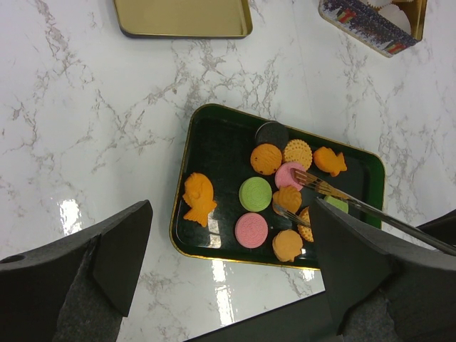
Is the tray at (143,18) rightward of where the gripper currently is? no
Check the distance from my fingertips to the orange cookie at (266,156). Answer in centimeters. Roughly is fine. Close to 22 centimeters.
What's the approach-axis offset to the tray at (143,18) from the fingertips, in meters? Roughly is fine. Around 0.28 meters to go.
